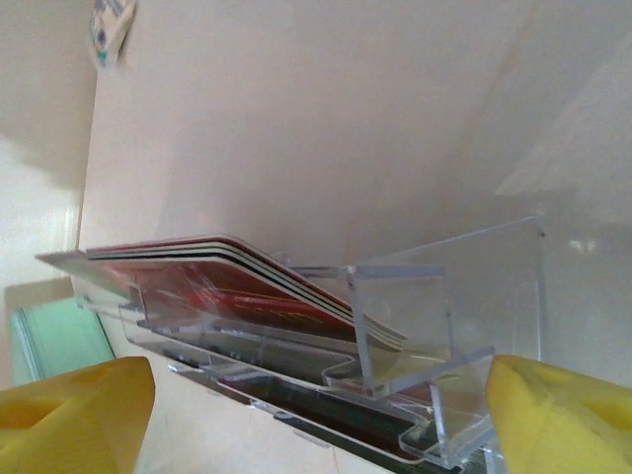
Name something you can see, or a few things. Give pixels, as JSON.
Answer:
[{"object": "clear tiered stand", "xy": [449, 296]}]

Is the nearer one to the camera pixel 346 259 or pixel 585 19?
pixel 585 19

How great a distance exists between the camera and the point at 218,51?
25.0 centimetres

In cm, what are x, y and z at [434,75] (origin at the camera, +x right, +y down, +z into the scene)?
(4.7, -6.3, 15.0)

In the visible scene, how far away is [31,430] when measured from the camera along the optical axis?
61mm

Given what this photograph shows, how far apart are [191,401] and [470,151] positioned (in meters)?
0.32

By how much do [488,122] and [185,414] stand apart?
0.36 meters

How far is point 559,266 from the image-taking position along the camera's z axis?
0.13 m

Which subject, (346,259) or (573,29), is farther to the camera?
(346,259)

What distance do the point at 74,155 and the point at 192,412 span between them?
34.7 centimetres

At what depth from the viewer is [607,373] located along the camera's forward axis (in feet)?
0.40

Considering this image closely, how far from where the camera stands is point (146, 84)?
1.092 feet

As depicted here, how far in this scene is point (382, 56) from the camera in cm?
16.5

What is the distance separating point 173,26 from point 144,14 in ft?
0.18

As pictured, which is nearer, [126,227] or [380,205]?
[380,205]

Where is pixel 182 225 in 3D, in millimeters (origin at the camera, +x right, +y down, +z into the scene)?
(-108, -9, 318)

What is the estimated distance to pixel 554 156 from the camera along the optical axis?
12.5 cm

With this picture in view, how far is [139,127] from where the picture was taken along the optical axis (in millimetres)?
355
